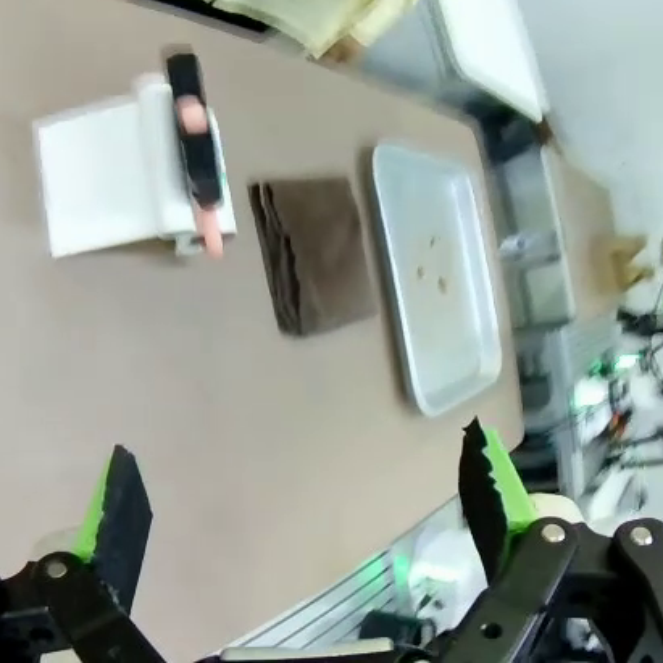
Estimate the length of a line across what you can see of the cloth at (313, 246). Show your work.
Real span ≈ 16.3 cm
Edges: (299, 181), (331, 329)
Span in pixels = √((331 - 299)² + (329 - 181)²) = 151 px
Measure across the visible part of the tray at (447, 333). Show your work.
Real span ≈ 36.9 cm
Edges: (417, 152), (460, 402)
Span in pixels = √((460 - 417)² + (402 - 152)²) = 254 px
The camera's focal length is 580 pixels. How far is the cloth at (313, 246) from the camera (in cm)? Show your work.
Distance from the camera = focal length · real span / span in pixels = 580 · 16.3 / 151 = 62.6 cm
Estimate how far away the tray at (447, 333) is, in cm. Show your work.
Distance from the camera = focal length · real span / span in pixels = 580 · 36.9 / 254 = 84.3 cm
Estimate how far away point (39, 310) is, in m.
0.39
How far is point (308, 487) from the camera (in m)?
0.58
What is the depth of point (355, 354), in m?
0.67
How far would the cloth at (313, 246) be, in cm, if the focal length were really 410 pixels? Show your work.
Distance from the camera = focal length · real span / span in pixels = 410 · 16.3 / 151 = 44.3 cm
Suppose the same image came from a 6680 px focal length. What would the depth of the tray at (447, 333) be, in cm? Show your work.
Distance from the camera = focal length · real span / span in pixels = 6680 · 36.9 / 254 = 970.4 cm
